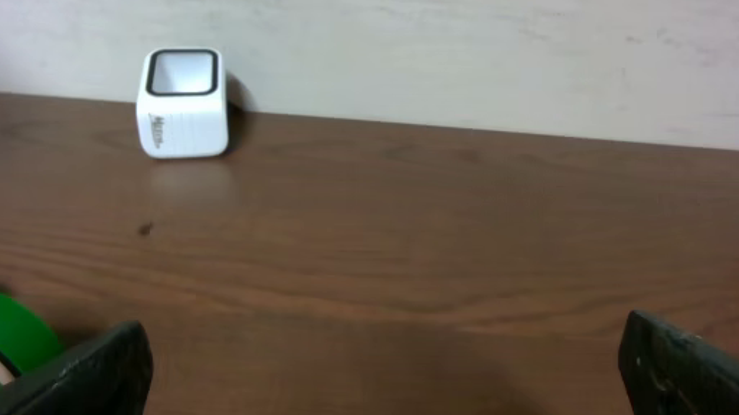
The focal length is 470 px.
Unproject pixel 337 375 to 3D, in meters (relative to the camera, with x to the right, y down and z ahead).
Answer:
(-0.019, 0.101, 0.286)

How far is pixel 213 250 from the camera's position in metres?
0.38

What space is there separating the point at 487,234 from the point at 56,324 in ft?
1.08

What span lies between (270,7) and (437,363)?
0.43 metres

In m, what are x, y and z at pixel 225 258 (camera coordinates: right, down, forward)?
(-0.112, 0.039, 0.367)

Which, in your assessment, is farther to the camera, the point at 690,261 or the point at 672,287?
the point at 690,261

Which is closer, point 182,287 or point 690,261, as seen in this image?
point 182,287

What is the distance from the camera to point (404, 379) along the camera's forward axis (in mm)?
286

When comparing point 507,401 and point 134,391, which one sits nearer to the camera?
point 134,391

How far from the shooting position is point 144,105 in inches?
17.94

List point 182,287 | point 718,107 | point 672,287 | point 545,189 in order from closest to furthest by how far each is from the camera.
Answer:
1. point 182,287
2. point 672,287
3. point 545,189
4. point 718,107

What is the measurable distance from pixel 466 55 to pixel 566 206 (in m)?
0.22

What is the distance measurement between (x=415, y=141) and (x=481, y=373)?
322 mm

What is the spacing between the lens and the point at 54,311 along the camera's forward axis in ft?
1.03

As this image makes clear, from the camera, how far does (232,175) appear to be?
471 millimetres

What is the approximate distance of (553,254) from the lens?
1.295 ft

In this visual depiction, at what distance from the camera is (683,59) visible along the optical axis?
20.90 inches

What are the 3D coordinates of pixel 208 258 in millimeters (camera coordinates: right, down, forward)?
(-125, 39, 366)

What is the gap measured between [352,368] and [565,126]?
0.44 metres

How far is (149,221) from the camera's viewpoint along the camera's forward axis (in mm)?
402

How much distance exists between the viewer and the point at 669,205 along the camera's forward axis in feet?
1.54

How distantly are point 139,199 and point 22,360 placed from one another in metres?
0.22

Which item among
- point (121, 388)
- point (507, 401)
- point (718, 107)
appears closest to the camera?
point (121, 388)
